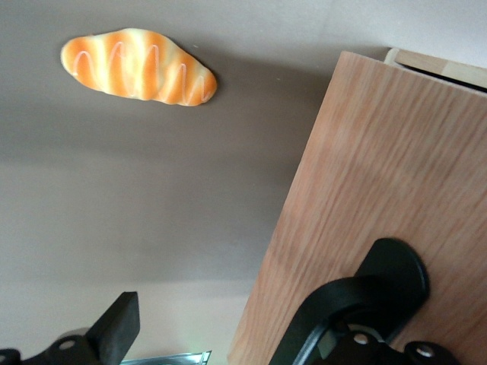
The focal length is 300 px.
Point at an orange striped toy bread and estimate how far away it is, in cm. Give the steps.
Position in the image: (141, 66)
Edges: (134, 98), (145, 30)
Size in the image = sqrt((145 - 134)^2 + (98 - 30)^2) = 69 px
Actual size: about 6.0 cm
Distance = focal length * actual size / size in the image = 300 * 6.0 / 69 = 26.1 cm
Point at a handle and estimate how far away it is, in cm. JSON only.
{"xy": [392, 270], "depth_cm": 12.3}
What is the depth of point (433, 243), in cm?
11.1
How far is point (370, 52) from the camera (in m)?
0.345
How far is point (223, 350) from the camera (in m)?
0.617
